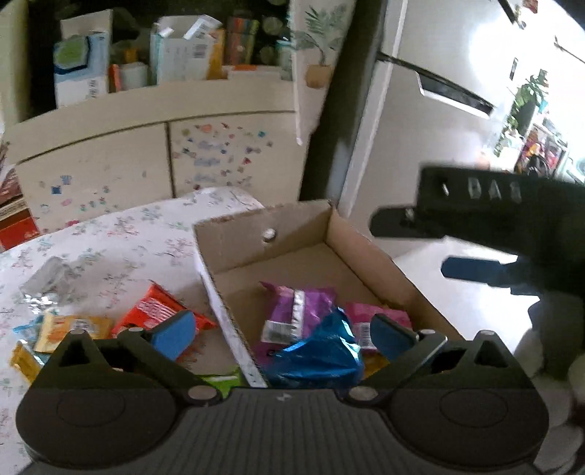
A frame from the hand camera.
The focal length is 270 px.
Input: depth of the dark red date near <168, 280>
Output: I can't answer that: there isn't a dark red date in the photo.
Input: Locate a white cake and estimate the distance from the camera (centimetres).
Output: I can't answer that: there isn't a white cake in the photo.
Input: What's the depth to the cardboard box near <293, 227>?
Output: around 34.6 cm
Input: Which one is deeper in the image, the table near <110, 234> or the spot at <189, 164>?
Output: the spot at <189, 164>
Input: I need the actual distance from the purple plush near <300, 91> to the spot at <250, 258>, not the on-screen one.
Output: This photo doesn't show any purple plush.
